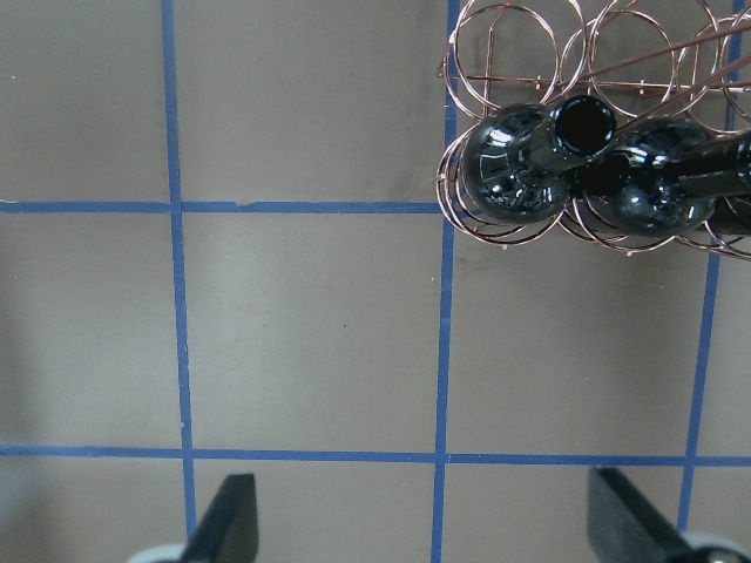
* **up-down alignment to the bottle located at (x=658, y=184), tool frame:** Up by 3.9 in.
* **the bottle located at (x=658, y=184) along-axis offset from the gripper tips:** 5.8 in.
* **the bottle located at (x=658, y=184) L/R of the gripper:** Right.
